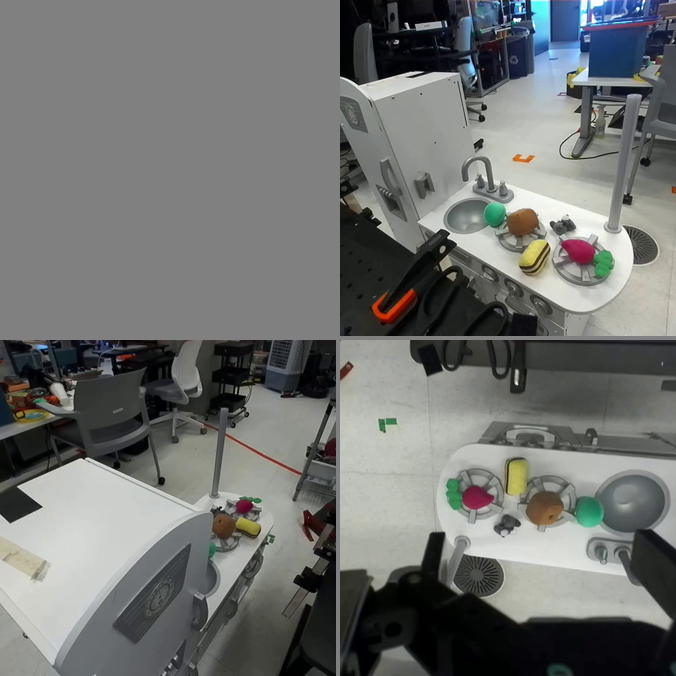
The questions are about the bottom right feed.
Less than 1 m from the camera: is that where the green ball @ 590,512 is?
Yes
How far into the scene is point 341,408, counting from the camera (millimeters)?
I'd say 1266 mm.
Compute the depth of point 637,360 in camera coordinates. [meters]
Looks like 0.463 m.
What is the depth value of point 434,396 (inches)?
Somewhere near 48.3 in.
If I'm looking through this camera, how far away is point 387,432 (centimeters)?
129.1 cm or so.
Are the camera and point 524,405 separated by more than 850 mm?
Yes
